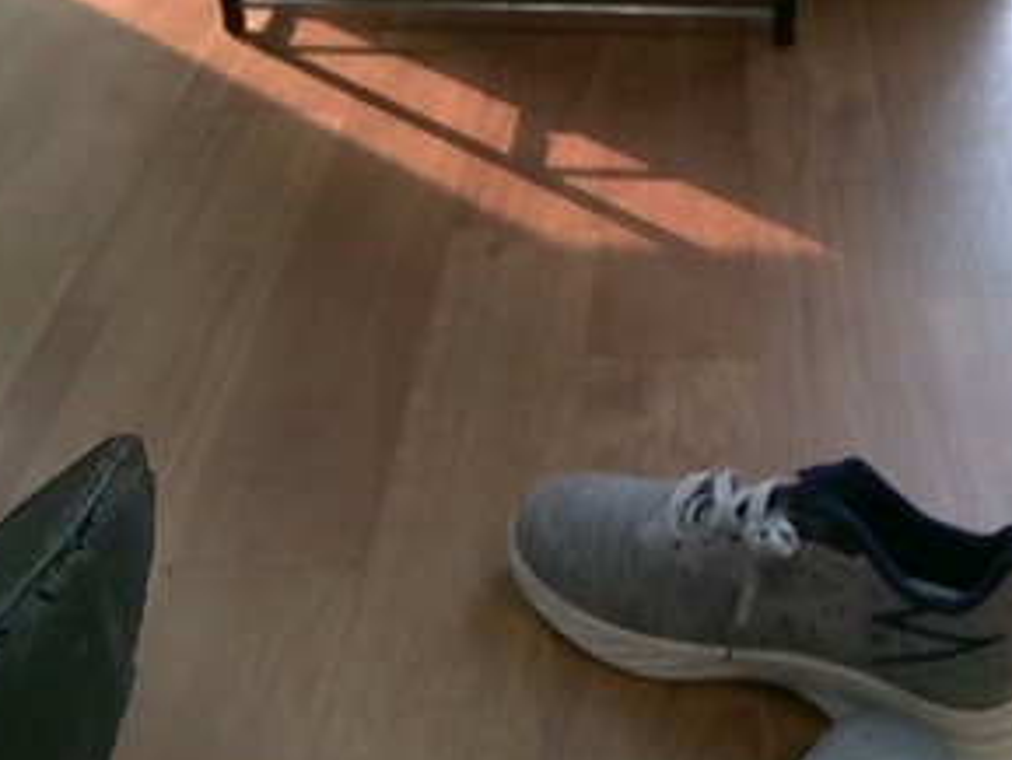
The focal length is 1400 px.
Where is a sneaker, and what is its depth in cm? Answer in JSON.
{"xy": [817, 586], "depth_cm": 61.6}
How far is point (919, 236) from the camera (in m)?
0.948
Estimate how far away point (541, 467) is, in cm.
77.9
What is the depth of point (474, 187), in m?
0.998
